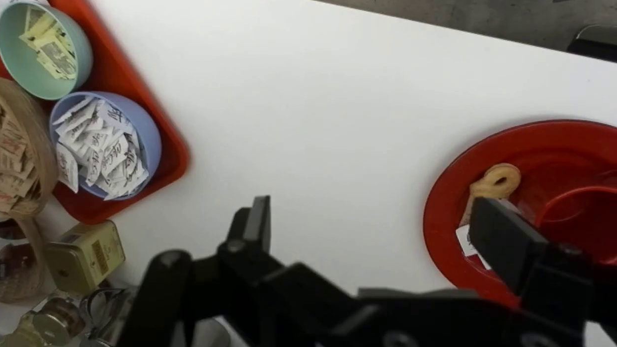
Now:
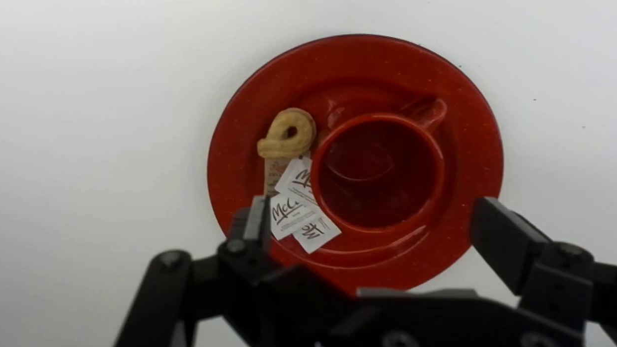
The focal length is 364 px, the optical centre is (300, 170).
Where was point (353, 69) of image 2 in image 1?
[566, 142]
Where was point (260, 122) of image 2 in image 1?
[476, 172]
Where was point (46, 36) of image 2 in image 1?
[332, 100]
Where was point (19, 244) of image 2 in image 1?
hidden
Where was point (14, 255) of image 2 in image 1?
hidden
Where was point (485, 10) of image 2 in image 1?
out of view
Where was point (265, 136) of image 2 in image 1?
[478, 181]
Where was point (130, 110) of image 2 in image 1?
[377, 152]
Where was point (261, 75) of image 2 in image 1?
[489, 140]
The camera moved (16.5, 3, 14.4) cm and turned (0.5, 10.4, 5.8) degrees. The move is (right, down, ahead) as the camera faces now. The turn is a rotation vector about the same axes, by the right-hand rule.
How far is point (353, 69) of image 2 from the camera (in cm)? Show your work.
Match in image 1: (566, 142)
Lens distortion: small
Corrected for the turn = (566, 142) rotated by (-0.5, -10.4, -5.8) degrees = (472, 127)
Disparity in x = 472 − 353 = 119 px
Pixels from centre = 472 − 300 = 172 px
Depth = (focal length × move right − pixels from centre × move ahead) / disparity = (364 × 16.5 − 172 × 14.4) / 119 = (6006 − 2476.8) / 119 = 3529.2 / 119 = 29.7 cm
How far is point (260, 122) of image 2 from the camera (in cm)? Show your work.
Match in image 1: (476, 172)
Lens distortion: small
Corrected for the turn = (476, 172) rotated by (-0.5, -10.4, -5.8) degrees = (400, 162)
Disparity in x = 400 − 260 = 140 px
Pixels from centre = 400 − 300 = 100 px
Depth = (focal length × move right − pixels from centre × move ahead) / disparity = (364 × 16.5 − 100 × 14.4) / 140 = (6006 − 1440) / 140 = 4566 / 140 = 32.6 cm
